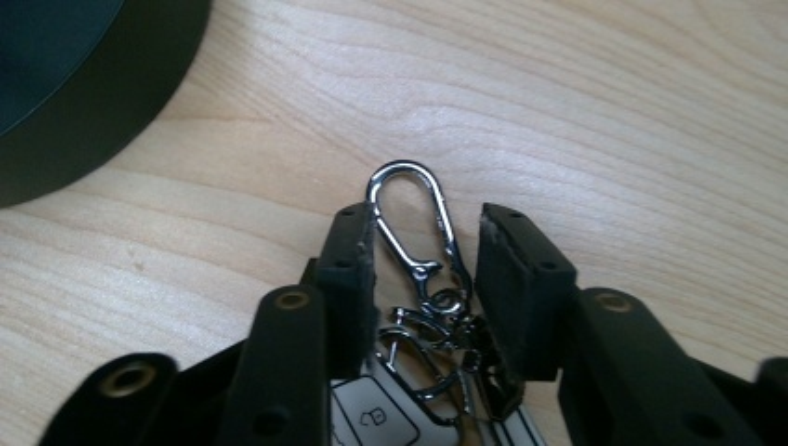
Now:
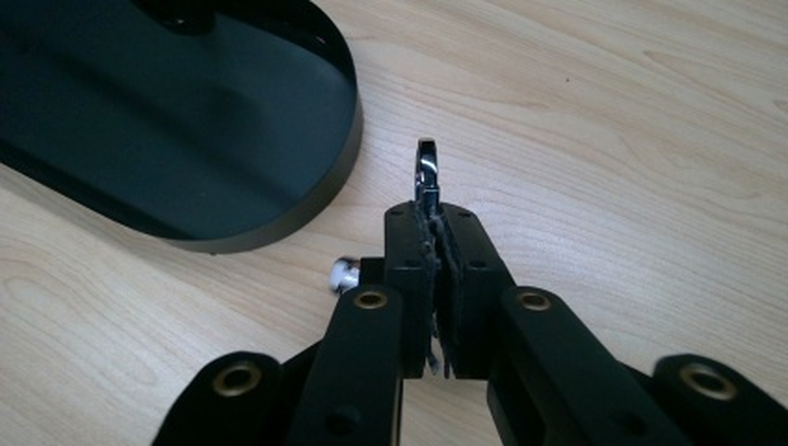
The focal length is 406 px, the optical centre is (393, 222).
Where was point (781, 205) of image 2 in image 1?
out of view
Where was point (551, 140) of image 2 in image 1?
out of view
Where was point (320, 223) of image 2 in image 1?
[142, 154]
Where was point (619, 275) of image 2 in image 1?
[669, 235]
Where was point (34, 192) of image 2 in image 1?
out of view
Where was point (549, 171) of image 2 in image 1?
[555, 51]
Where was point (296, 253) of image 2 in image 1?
[98, 210]
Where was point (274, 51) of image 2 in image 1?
out of view
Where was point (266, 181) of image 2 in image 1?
[34, 74]
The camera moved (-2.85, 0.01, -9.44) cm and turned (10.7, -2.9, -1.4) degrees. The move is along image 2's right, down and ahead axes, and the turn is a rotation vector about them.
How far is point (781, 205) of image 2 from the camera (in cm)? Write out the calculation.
In image 1: out of view, so can't triangulate
Depth: about 21.7 cm
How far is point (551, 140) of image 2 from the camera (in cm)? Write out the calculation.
In image 1: out of view, so can't triangulate
Depth: about 22.9 cm
